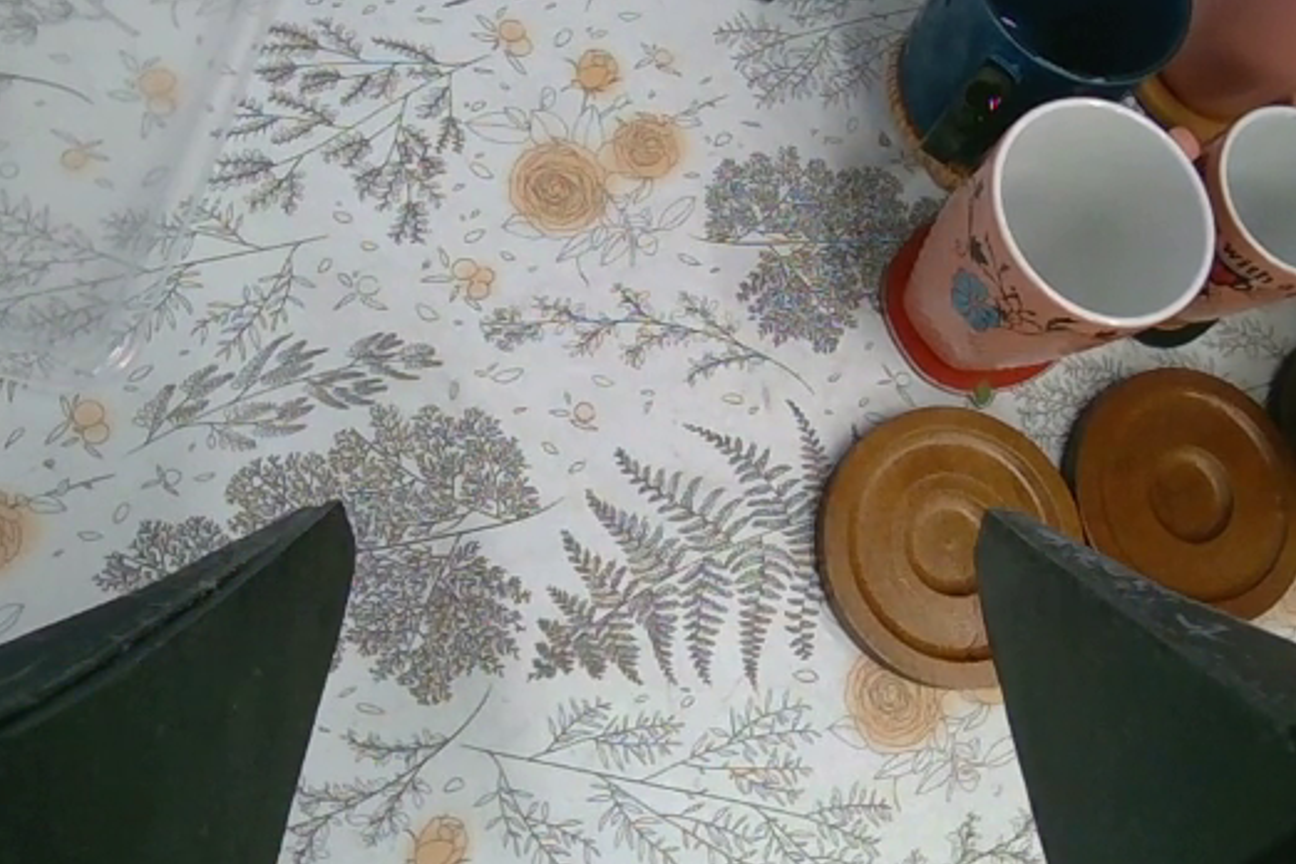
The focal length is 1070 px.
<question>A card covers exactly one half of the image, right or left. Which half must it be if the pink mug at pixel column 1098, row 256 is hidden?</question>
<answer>Right.</answer>
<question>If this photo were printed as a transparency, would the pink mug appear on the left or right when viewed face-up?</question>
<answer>Right.</answer>
